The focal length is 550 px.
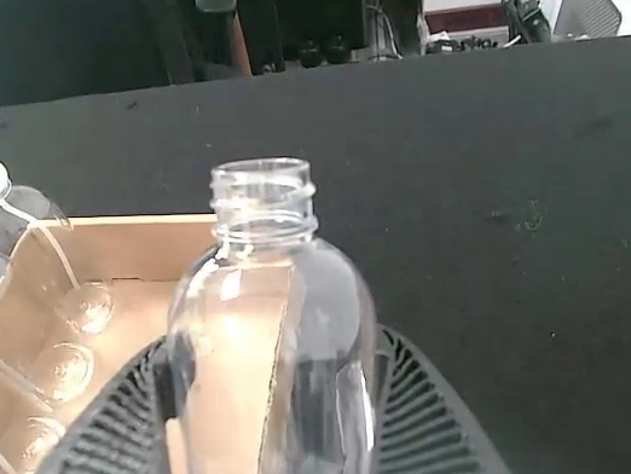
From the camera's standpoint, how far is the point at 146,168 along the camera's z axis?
375mm

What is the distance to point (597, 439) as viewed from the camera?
23.3 cm

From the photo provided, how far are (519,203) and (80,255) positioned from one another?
248mm

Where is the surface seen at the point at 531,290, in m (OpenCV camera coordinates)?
(0.108, 0.027, 0.279)

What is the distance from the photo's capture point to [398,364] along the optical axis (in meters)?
0.111

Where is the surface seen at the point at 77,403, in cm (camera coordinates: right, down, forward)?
(-12.1, 8.4, 27.4)

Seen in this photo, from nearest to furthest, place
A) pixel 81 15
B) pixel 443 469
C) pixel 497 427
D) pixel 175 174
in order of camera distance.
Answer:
pixel 443 469 < pixel 497 427 < pixel 175 174 < pixel 81 15

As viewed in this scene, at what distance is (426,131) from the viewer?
35.8 centimetres

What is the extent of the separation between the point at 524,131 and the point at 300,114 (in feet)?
0.481

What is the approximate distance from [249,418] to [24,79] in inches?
31.92

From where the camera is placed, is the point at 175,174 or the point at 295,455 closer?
the point at 295,455

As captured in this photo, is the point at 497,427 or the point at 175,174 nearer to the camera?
the point at 497,427

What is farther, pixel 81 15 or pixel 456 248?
pixel 81 15

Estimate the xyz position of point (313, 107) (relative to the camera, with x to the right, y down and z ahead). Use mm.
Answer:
(-1, -92, 390)

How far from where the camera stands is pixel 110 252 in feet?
1.002

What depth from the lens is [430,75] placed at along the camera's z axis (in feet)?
1.284

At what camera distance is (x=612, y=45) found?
382 millimetres

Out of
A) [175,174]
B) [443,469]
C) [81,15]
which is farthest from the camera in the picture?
[81,15]

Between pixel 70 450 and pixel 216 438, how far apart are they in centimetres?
3.0

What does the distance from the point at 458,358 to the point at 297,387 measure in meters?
0.173

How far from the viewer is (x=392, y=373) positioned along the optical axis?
109 mm

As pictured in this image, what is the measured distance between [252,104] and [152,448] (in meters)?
0.335

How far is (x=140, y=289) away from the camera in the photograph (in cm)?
31.4
